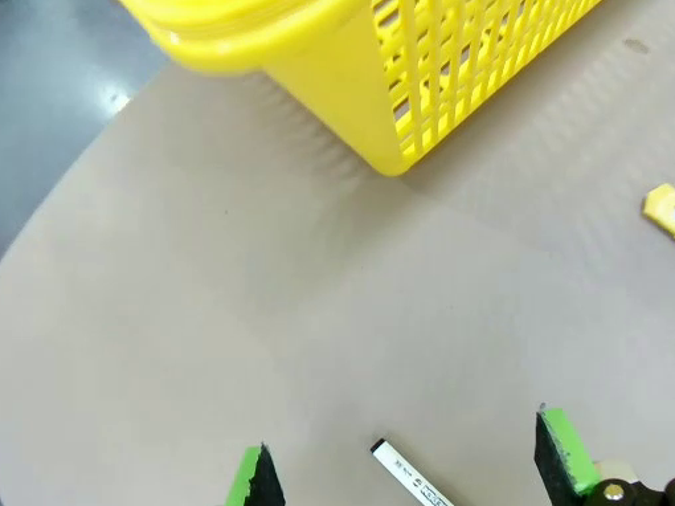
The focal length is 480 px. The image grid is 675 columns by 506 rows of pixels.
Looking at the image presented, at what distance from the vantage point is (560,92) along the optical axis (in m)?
0.262

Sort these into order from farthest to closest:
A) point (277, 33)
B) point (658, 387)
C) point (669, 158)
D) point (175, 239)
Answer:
point (175, 239)
point (669, 158)
point (658, 387)
point (277, 33)

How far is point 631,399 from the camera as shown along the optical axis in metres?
0.216

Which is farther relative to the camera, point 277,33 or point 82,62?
point 82,62

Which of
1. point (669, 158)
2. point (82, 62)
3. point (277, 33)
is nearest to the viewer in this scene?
point (277, 33)

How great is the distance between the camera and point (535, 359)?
0.772 ft

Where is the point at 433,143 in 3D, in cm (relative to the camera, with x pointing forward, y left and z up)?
(25.7, -5.2, 6.1)

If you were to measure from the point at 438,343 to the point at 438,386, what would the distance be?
0.076 ft

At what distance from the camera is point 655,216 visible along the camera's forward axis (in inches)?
8.97

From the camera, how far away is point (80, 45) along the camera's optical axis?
1718mm

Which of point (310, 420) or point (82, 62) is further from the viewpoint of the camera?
point (82, 62)

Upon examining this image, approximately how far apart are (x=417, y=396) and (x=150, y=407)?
174 mm

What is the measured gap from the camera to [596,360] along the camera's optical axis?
226 mm

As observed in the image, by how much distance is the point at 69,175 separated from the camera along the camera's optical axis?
1.137ft

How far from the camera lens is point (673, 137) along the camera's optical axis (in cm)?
23.8

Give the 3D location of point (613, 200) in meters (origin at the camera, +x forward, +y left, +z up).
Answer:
(0.241, -0.157, 0.033)

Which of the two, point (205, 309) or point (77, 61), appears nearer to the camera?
point (205, 309)

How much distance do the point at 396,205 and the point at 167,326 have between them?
0.163 m

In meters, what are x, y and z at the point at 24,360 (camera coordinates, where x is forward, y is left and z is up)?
(0.325, 0.257, -0.081)

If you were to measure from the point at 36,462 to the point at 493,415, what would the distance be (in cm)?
34.6

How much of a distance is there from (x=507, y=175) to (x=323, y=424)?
0.177 meters

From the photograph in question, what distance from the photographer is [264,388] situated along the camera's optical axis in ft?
0.886

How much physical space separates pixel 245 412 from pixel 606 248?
0.230 meters
